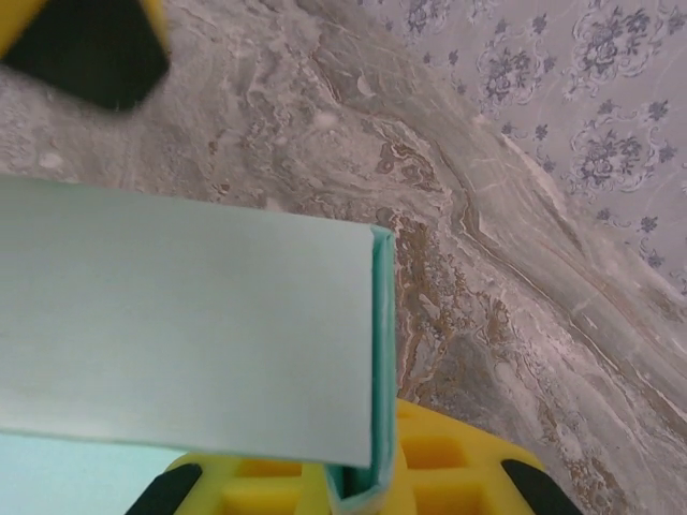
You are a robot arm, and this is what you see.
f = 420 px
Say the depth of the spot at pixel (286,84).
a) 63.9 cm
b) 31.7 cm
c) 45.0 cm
b) 31.7 cm
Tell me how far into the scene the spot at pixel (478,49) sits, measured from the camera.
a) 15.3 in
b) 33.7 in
a) 15.3 in
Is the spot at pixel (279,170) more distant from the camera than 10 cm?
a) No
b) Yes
b) Yes
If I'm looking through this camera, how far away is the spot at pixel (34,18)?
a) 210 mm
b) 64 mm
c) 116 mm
b) 64 mm
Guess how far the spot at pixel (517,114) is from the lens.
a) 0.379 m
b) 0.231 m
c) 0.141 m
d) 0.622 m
a) 0.379 m
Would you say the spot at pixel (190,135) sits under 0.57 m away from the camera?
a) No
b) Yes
b) Yes
